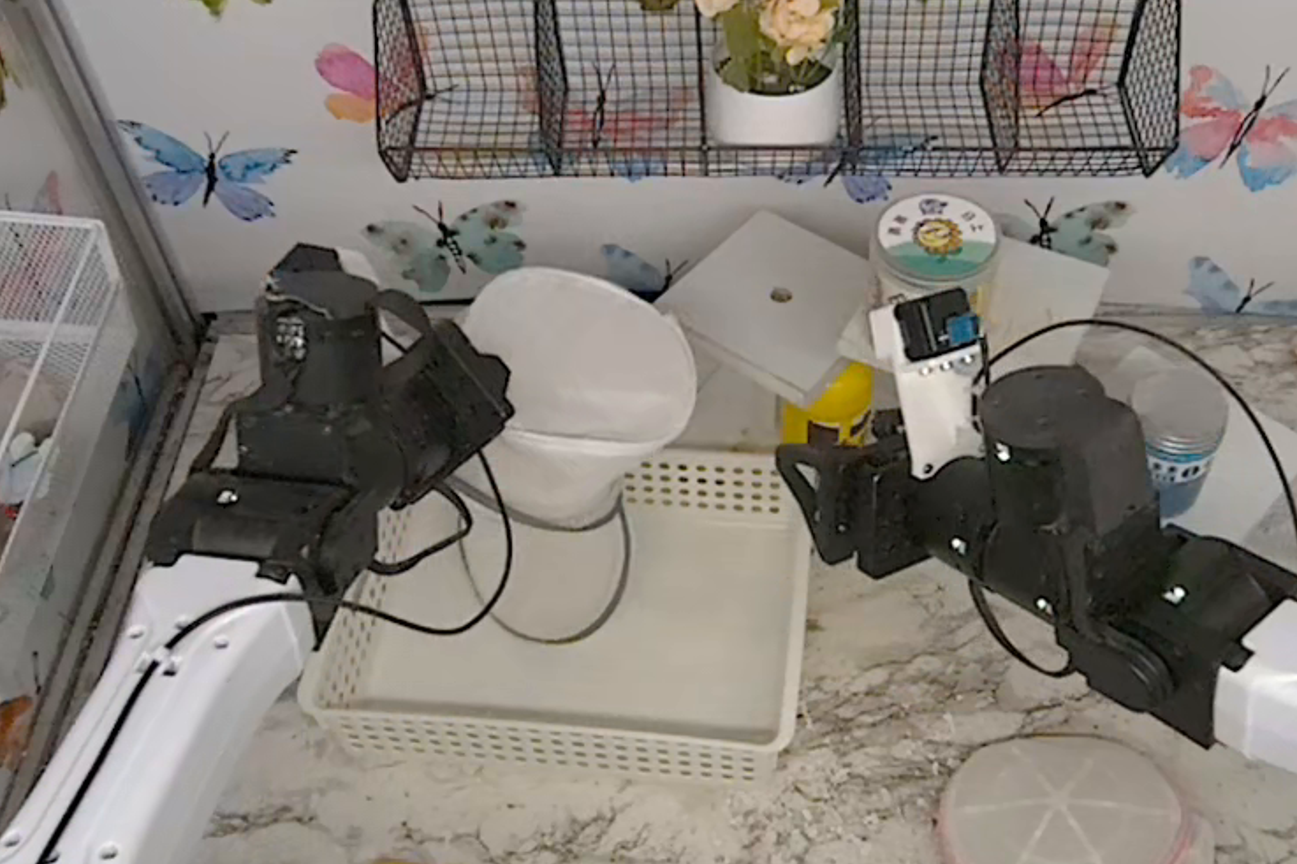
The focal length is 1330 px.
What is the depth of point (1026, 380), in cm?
61.5
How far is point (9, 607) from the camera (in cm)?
70.4
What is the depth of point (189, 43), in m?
1.04
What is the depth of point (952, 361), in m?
0.67
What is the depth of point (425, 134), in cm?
100.3
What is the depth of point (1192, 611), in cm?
57.1
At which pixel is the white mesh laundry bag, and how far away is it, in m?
(1088, 861), 0.847 m
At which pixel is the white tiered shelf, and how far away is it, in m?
(708, 305), 1.055 m
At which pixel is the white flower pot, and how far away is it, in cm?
(806, 115), 92.9 cm
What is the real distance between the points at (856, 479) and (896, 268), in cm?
19.9
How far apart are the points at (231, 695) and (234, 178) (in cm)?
76.4
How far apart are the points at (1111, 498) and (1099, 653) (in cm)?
6.8
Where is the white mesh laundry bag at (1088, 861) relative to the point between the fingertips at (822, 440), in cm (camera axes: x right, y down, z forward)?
17.3, 26.8, 6.6
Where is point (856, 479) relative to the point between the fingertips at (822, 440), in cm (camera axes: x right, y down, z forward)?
1.3, 2.1, -8.9
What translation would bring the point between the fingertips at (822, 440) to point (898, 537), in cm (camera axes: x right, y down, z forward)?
3.5, 5.2, -8.2
